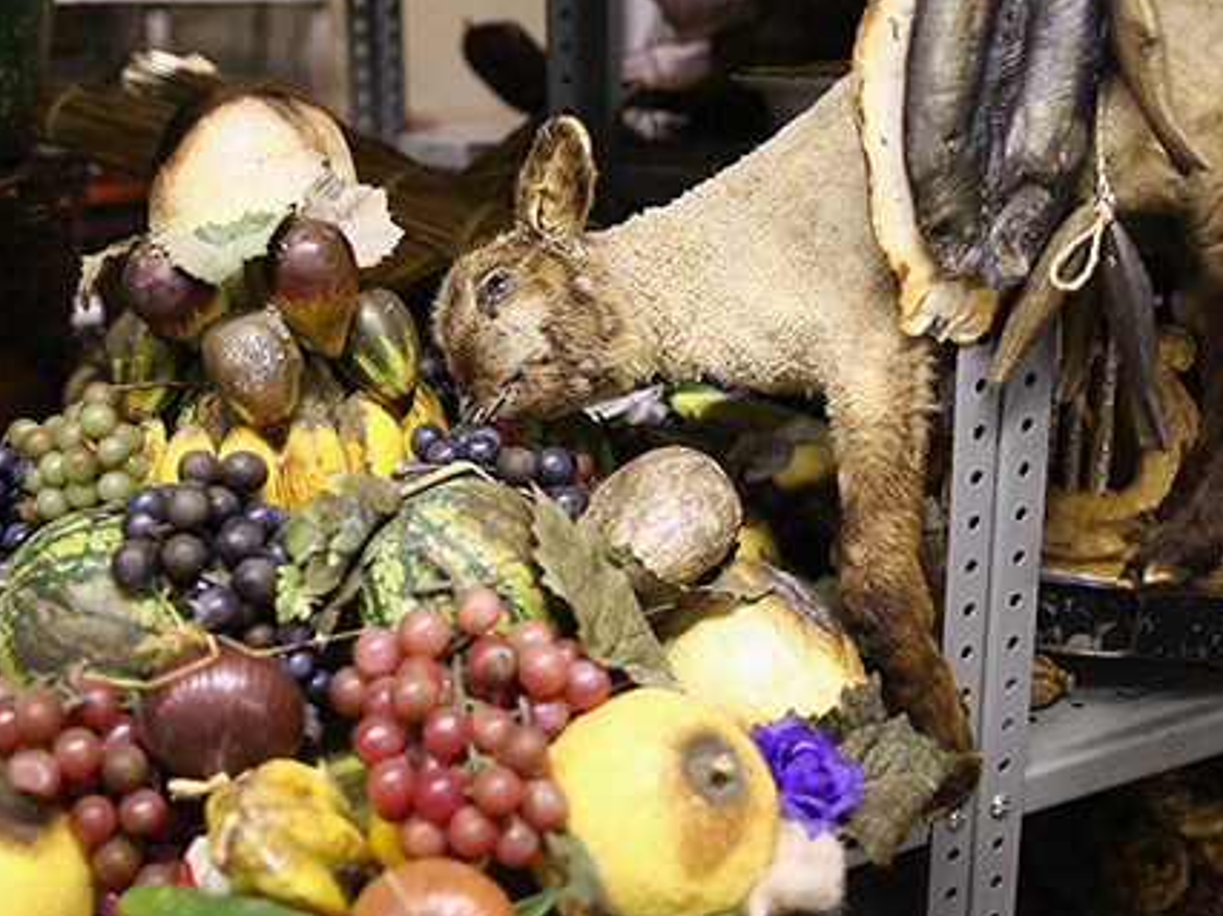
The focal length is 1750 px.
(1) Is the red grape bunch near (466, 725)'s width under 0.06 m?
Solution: no
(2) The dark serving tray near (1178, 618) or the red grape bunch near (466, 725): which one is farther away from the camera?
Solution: dark serving tray
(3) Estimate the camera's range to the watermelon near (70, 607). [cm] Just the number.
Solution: 93.7
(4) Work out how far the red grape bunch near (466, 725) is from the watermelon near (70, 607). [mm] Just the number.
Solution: 229
